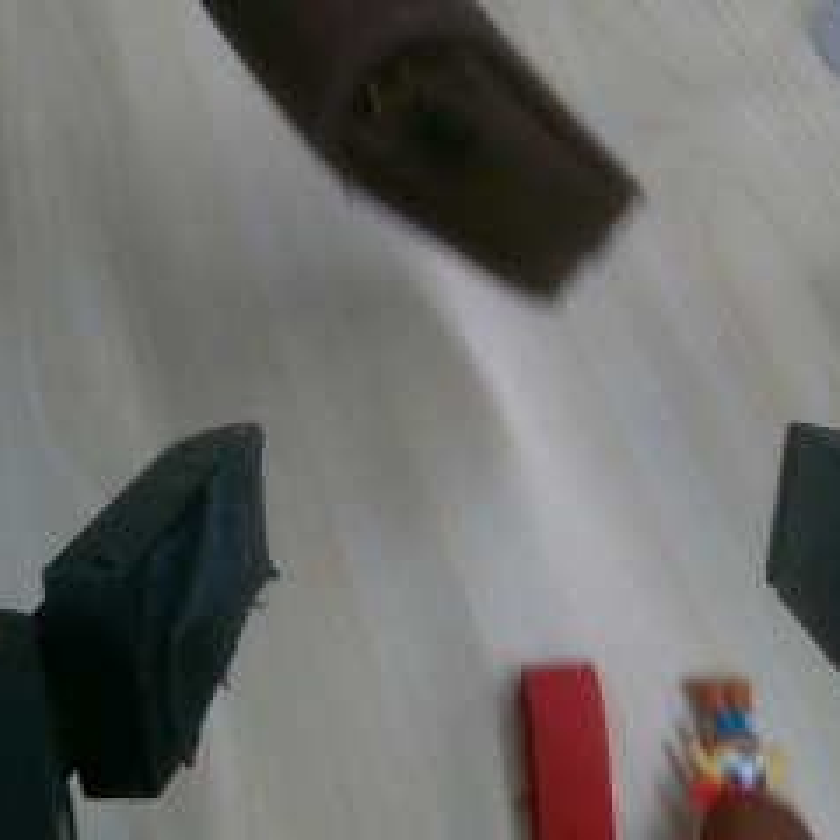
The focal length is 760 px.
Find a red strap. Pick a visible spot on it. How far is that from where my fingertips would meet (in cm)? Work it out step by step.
Where the fingertips would meet: pixel (510, 464), depth ≈ 11.2 cm
Red strap: pixel (572, 806), depth ≈ 15.9 cm
Ahead = object depth − fingertip depth = 15.9 − 11.2 = 4.7 cm
Right of the fingertips ≈ 1.7 cm
Down from the fingertips ≈ 7.5 cm
Straight-line distance = √(ahead² + right² + down²) = √(4.7² + 1.7² + 7.5²) = 9.0 cm
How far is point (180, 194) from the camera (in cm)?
22.0
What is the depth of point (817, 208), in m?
0.25
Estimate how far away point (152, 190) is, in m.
0.22
